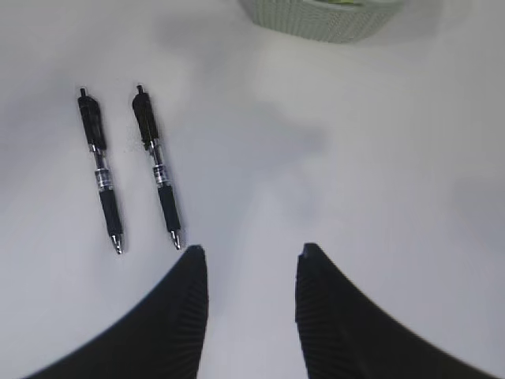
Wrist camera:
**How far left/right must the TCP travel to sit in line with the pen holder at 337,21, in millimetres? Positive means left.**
-73

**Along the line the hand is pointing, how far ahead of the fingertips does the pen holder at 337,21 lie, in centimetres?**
22.8

